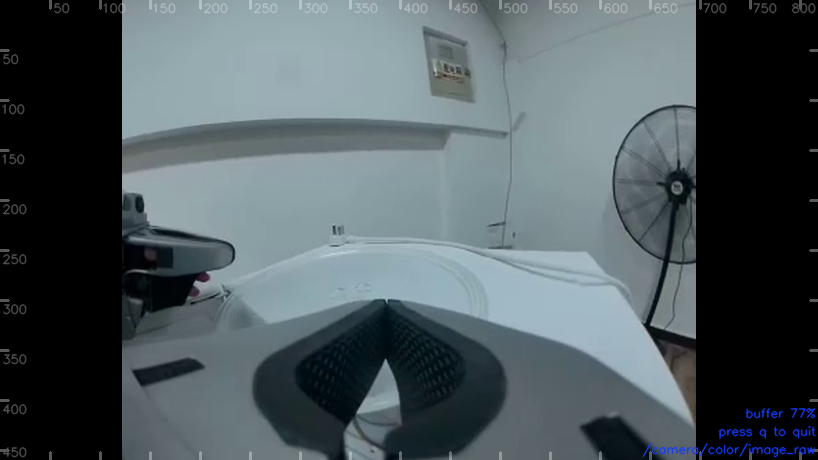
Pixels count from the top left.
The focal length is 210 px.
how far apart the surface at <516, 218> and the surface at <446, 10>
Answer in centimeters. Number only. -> 190
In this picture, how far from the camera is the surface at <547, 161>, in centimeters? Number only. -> 145
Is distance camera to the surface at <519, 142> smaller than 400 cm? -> Yep
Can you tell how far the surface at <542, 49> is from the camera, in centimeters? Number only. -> 117
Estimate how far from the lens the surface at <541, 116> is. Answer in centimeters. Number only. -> 139
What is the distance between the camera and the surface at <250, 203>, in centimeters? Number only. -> 94
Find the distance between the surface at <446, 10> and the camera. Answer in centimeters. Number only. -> 113
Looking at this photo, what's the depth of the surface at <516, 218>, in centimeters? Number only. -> 178
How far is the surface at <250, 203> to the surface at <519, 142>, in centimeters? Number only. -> 206
